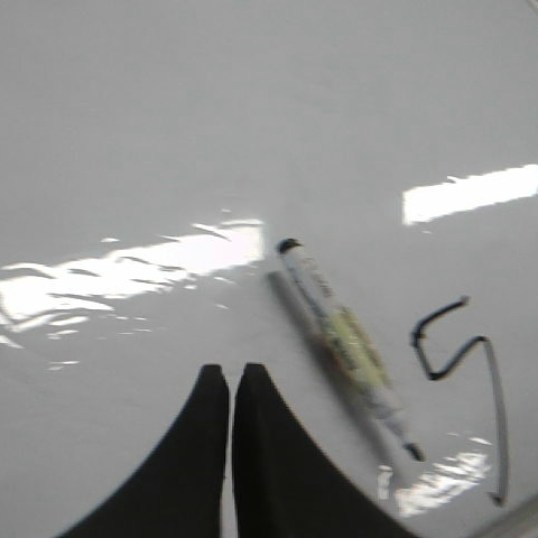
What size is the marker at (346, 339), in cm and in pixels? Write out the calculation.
True span ≈ 13.7 cm
Opposite edges: (289, 239), (415, 458)
Span in pixels = √((415 − 289)² + (458 − 239)²) = 253 px
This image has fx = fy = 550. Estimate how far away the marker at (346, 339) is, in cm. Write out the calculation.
Distance = focal length × true span ÷ span in pixels = 550 × 13.7 ÷ 253 = 29.8 cm
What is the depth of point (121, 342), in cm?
28.0
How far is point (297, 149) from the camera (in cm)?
39.3
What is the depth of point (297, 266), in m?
0.31
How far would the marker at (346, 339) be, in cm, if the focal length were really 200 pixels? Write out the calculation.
Distance = focal length × true span ÷ span in pixels = 200 × 13.7 ÷ 253 = 10.8 cm
